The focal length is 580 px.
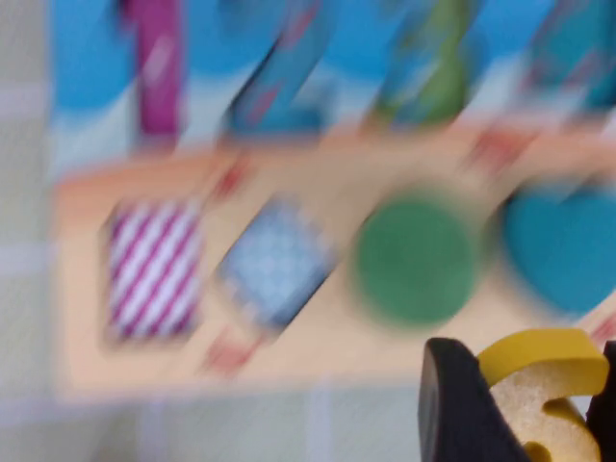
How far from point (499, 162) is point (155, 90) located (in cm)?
10.0

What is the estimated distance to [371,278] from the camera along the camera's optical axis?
6.66 inches

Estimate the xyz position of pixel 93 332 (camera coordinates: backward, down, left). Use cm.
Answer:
(-16.4, 2.7, 6.0)

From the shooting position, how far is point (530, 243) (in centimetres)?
16.9

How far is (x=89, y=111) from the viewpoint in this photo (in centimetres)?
16.7

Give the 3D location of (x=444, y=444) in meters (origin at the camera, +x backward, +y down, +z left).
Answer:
(-0.077, 0.027, -0.017)

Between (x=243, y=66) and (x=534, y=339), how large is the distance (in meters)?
0.107

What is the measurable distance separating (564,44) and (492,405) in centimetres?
12.0

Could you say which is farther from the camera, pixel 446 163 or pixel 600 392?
pixel 446 163

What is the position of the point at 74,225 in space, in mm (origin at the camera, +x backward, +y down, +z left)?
(-165, -3, 66)

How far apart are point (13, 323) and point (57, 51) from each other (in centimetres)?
8.0

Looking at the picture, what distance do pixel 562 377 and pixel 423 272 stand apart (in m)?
0.063

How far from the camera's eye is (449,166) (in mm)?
168

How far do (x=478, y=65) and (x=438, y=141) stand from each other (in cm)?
2.4

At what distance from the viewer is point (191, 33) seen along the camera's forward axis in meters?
0.166

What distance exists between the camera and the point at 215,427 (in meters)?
0.171

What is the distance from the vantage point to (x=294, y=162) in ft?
0.553

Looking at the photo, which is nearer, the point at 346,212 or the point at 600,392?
the point at 600,392

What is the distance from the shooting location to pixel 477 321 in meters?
0.171

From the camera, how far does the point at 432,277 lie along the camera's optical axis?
0.169 m

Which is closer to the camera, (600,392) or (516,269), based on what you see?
(600,392)
